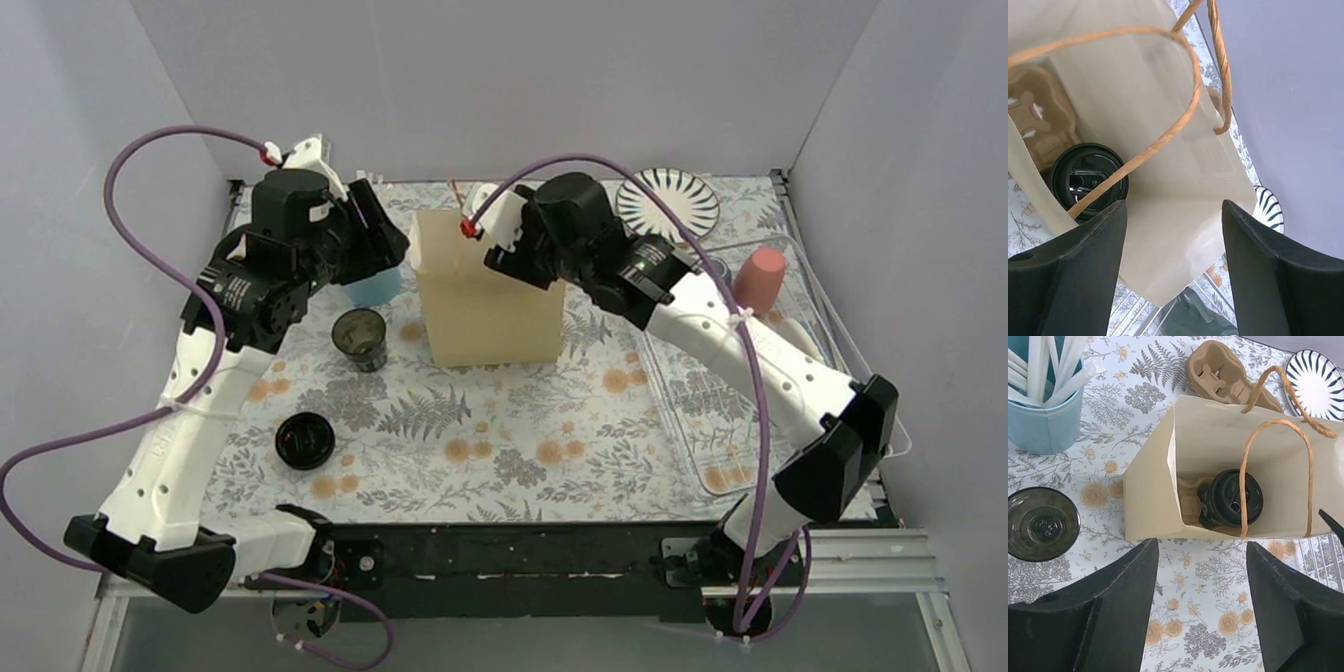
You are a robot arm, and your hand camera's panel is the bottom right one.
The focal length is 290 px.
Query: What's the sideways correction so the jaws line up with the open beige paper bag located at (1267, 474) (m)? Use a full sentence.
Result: The left/right gap between the gripper fingers and the open beige paper bag located at (1267, 474) measures 0.098m to the right.
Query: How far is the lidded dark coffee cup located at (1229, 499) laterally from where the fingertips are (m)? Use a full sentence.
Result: The sideways correction needed to align the end effector with the lidded dark coffee cup located at (1229, 499) is 0.037m to the right.
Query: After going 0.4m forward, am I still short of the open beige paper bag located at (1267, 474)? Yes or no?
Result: no
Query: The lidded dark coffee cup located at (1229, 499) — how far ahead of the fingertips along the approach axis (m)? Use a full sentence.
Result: To be level with the lidded dark coffee cup located at (1229, 499), the gripper must still advance 0.201m.
